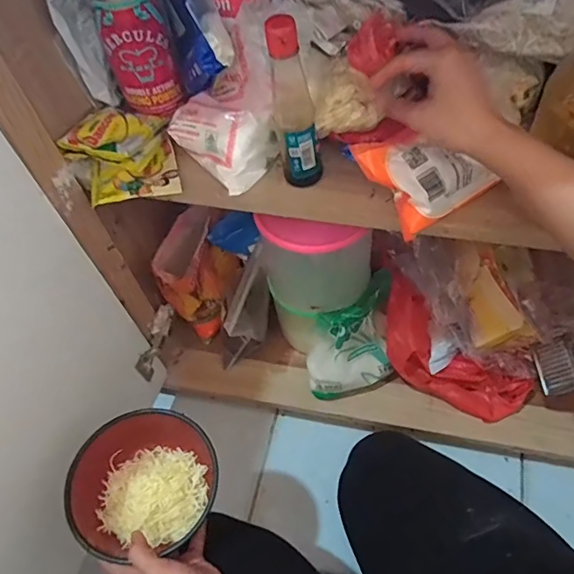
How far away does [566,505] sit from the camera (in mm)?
734

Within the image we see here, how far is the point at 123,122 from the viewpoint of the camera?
0.567 m

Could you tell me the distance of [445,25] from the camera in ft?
1.459

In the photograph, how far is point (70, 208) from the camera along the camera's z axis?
55.9 centimetres

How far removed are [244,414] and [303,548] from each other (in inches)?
9.23

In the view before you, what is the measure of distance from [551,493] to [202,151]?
709mm

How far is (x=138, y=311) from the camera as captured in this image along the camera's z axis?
729 mm

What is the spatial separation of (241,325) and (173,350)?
0.682 feet

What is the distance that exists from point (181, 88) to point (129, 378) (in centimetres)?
38.9

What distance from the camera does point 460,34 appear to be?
1.456 feet

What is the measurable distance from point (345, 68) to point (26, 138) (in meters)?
0.299

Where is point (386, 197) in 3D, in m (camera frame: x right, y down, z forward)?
(0.102, -0.090, 0.513)

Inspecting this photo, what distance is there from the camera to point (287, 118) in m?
0.484

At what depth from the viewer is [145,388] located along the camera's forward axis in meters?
0.742

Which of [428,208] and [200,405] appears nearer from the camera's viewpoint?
[428,208]

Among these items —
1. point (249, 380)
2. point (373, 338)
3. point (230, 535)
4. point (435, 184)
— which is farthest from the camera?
point (249, 380)

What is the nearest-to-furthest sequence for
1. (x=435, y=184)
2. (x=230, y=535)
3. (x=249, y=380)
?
(x=435, y=184)
(x=230, y=535)
(x=249, y=380)

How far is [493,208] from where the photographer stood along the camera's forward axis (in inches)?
19.58

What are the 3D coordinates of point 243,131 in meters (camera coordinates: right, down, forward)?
(-0.043, -0.153, 0.516)

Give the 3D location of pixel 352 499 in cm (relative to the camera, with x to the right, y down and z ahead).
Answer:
(9.0, 29.2, 67.4)

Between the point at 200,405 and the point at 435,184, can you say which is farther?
the point at 200,405

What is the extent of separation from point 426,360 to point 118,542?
17.96 inches

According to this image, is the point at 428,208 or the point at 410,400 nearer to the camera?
the point at 428,208
